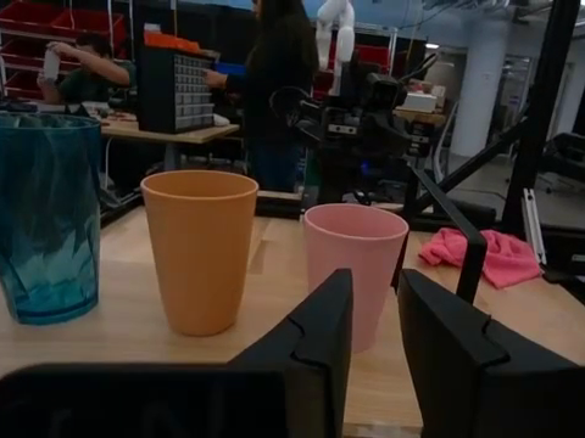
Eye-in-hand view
[request] width of the orange-brown cup seen at <201, 201>, in mm? Digits only.
[reply] 68
[request] Tell me how long the orange-brown cup seen at <201, 201> is, end to end. Give it in mm. Digits only.
[reply] 137
[request] Depth of the pink cup seen at <352, 248> from the viewer, in mm? Digits only.
[reply] 278
